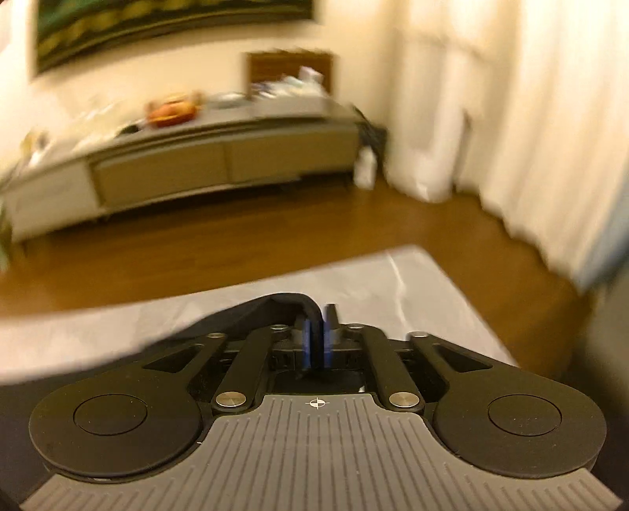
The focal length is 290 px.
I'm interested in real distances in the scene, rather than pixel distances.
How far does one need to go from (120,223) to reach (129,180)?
319 mm

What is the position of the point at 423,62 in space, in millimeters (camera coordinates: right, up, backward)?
(458, 845, -1056)

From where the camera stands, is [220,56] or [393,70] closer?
[220,56]

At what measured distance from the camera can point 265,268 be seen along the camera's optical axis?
98.5 centimetres

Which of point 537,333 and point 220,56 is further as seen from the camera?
point 220,56

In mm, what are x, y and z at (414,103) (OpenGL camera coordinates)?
(436, 694, -1210)

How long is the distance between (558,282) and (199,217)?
161.5cm

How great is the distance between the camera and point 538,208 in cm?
108.6

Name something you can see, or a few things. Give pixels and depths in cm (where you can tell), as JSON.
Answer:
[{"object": "table", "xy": [392, 283], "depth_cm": 36.6}, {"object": "black garment", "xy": [275, 304]}]

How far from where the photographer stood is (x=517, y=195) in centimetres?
118.8

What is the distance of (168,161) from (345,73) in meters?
0.964

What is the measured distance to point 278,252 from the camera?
104.8 centimetres

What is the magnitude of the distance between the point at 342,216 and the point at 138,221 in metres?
0.926

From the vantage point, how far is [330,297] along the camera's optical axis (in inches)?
13.47

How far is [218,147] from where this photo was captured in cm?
99.8

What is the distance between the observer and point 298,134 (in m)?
1.074

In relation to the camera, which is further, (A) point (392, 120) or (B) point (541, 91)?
(A) point (392, 120)

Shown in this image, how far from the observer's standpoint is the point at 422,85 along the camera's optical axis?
1.124 meters
